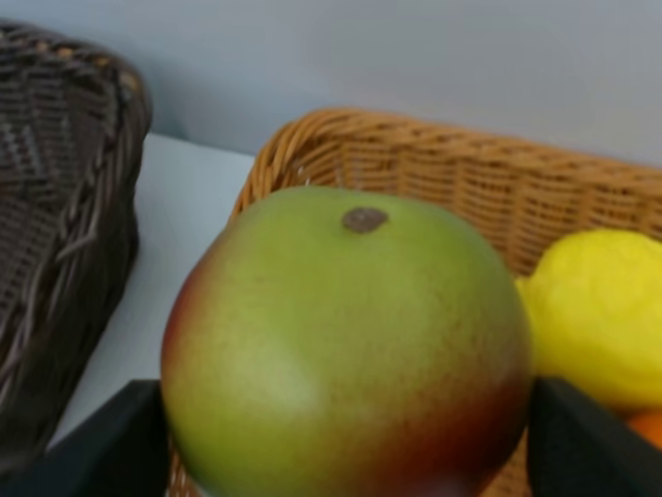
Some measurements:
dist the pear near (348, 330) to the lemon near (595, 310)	16 centimeters
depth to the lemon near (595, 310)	22 centimeters
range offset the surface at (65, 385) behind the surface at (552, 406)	17 centimeters
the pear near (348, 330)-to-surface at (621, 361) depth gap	13 centimeters
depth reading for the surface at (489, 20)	22 centimeters
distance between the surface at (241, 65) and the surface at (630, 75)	16 centimeters
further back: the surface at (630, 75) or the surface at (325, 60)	The surface at (325, 60)
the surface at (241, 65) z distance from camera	28 centimeters
